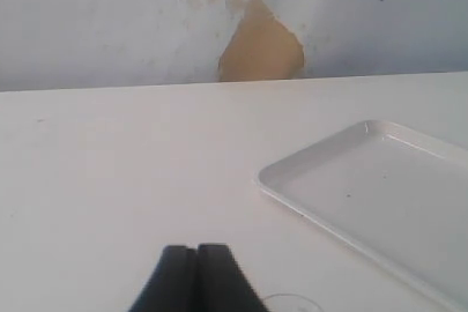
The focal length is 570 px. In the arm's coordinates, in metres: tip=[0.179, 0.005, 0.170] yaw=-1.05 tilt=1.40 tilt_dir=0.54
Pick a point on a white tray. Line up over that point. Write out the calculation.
White tray: pixel (425, 207)
Spot straight below the gripper: below the image
Error right in the image ≈ 0.175 m
Error up in the image ≈ 0.274 m
Image right, in the arm's axes = (cos(yaw), sin(yaw)) = (cos(-1.05), sin(-1.05)) = (0.498, -0.867)
Image up, in the arm's axes = (-sin(yaw), cos(yaw)) = (0.867, 0.498)
Move = error right × image right + error up × image up = 0.175 × (0.498, -0.867) + 0.274 × (0.867, 0.498) = (0.325, -0.015) m
New position = tip + move = (0.179, 0.005) + (0.325, -0.015) = (0.504, -0.010) m
Distance to move = √(0.325² + (-0.015)²) = 0.325 m
Lined up before the move (within 0.02 m)? 0.325 ≥ 0.02, so no
